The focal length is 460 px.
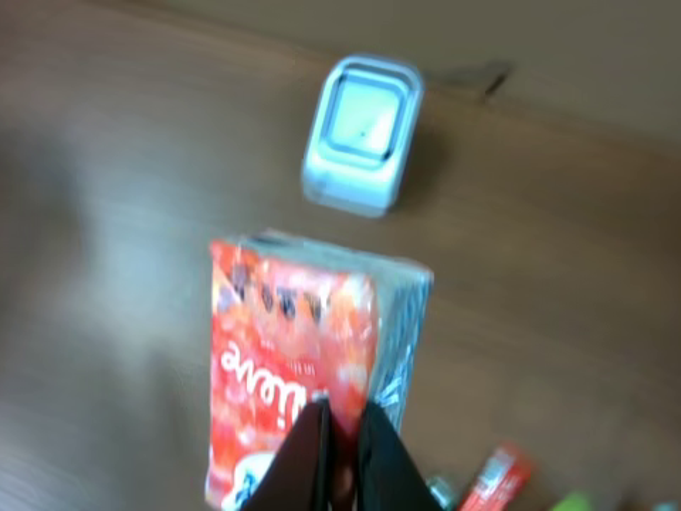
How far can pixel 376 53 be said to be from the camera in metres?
0.527

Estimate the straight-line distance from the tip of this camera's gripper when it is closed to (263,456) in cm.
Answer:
2.3

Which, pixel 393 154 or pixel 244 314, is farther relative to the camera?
pixel 393 154

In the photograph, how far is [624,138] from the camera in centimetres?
50.2

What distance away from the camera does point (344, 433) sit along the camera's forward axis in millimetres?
89

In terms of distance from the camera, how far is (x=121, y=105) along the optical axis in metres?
0.549

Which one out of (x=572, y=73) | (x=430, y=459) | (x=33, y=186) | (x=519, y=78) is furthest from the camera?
(x=33, y=186)

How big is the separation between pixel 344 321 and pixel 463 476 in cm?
39.6

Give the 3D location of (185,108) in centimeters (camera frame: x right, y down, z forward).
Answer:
(-18.3, -17.4, 54.4)

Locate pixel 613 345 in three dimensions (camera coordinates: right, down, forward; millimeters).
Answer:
(266, 88, 443)

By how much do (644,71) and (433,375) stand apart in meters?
0.344

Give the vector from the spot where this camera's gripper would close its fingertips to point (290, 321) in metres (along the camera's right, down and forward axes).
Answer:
(-0.011, -0.021, -0.002)

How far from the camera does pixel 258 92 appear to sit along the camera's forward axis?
1.788 feet

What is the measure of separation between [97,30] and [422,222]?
1.575ft

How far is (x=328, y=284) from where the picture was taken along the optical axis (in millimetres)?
88

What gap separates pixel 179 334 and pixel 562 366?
37.8 cm

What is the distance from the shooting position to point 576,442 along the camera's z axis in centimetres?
41.9

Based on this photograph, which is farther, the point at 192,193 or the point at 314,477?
the point at 192,193

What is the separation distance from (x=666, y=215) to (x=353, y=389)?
0.523 meters

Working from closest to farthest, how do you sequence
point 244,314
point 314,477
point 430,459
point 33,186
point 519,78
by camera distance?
1. point 314,477
2. point 244,314
3. point 430,459
4. point 519,78
5. point 33,186

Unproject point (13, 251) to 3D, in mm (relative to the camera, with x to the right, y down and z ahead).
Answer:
(-356, -4, 500)

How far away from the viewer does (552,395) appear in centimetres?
43.2

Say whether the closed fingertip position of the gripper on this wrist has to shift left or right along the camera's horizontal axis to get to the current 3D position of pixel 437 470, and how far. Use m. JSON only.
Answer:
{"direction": "right", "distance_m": 0.088}

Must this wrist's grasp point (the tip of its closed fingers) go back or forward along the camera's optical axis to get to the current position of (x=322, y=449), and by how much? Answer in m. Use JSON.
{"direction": "back", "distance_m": 0.023}

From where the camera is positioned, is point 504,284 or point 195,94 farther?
point 195,94

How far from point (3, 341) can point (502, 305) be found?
510 millimetres

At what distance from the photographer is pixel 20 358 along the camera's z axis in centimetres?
46.6
